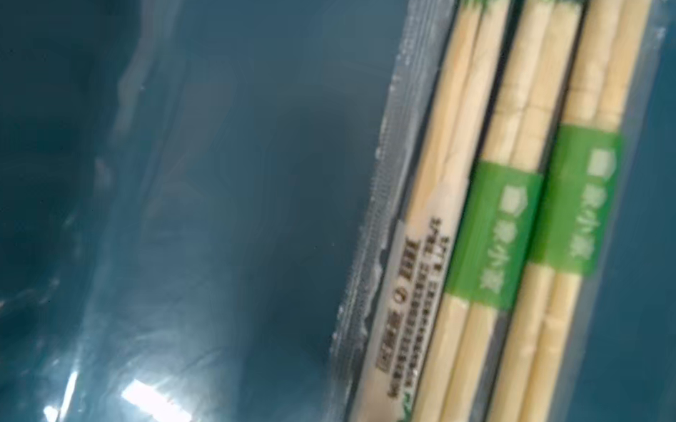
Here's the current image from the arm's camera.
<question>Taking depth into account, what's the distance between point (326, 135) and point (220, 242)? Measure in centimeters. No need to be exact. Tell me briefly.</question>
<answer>3 cm or so.</answer>
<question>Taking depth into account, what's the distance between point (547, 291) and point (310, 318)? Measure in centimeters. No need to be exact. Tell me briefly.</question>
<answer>5 cm or so.</answer>
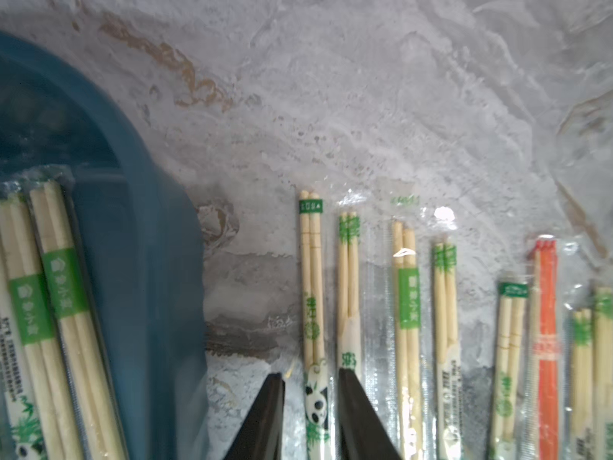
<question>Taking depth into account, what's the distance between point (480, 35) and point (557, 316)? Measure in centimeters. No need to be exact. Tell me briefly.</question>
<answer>14 cm or so.</answer>
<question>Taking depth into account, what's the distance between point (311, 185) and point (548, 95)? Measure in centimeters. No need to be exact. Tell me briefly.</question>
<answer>13 cm or so.</answer>
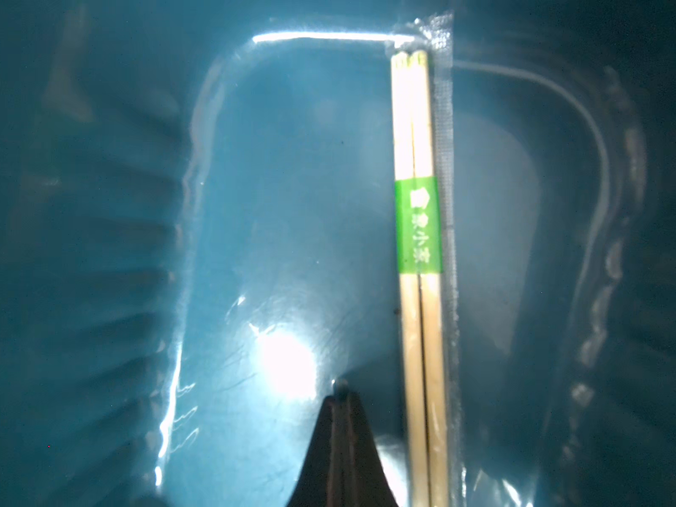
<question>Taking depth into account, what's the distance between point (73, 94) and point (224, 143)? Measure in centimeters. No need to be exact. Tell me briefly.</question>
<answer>4 cm or so.</answer>
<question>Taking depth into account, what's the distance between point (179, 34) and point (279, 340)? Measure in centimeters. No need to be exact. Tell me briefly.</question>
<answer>10 cm or so.</answer>
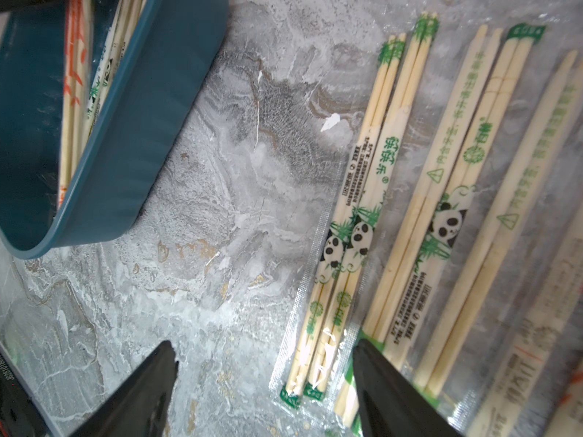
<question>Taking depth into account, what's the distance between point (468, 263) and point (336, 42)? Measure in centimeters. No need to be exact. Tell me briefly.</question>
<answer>14 cm or so.</answer>
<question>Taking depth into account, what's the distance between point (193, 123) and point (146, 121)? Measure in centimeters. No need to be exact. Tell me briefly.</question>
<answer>4 cm or so.</answer>
